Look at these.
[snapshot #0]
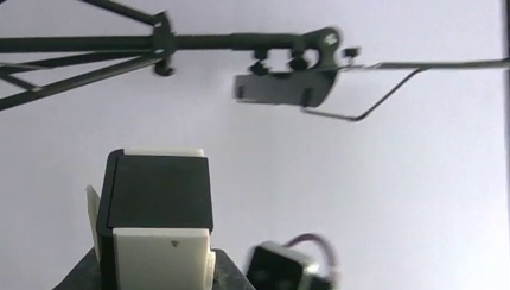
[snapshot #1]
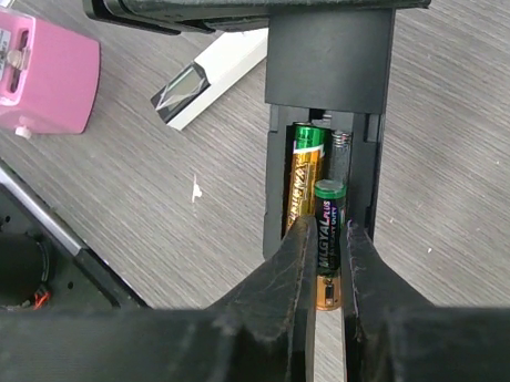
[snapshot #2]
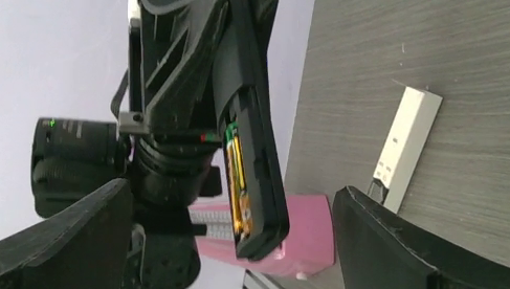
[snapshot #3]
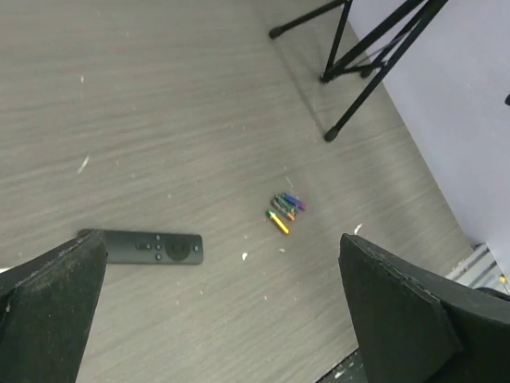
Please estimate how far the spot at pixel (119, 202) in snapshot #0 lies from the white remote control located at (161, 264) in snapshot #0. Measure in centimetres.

About 1.5 cm

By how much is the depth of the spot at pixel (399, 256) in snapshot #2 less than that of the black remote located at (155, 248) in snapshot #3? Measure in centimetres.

38.7 cm

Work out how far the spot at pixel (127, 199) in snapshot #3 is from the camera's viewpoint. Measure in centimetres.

About 49.0 cm

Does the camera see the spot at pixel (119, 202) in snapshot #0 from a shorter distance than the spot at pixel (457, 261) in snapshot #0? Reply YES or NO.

YES

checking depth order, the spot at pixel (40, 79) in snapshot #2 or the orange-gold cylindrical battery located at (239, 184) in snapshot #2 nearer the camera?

The orange-gold cylindrical battery located at (239, 184) in snapshot #2

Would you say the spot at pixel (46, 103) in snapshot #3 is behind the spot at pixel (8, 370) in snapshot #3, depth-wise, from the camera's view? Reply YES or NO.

YES

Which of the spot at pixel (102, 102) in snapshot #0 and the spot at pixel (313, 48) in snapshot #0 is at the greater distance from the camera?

The spot at pixel (102, 102) in snapshot #0

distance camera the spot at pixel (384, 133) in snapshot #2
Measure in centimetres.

About 51.2 cm

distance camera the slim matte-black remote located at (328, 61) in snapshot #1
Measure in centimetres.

About 14.0 cm

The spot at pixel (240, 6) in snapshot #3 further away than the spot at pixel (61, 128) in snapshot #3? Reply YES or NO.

YES

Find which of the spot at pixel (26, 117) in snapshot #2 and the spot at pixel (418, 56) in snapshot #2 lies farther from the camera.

The spot at pixel (26, 117) in snapshot #2

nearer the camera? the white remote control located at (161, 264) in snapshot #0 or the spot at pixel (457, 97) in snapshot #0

The white remote control located at (161, 264) in snapshot #0

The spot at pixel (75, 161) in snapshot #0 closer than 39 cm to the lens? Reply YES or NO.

NO

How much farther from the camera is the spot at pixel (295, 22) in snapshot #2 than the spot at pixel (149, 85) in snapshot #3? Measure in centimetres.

23.0 cm

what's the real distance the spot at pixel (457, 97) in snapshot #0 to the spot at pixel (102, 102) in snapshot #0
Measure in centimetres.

About 62.2 cm

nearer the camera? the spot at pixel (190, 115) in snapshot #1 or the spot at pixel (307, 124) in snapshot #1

The spot at pixel (307, 124) in snapshot #1

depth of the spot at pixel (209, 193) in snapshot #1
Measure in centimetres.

About 41.1 cm

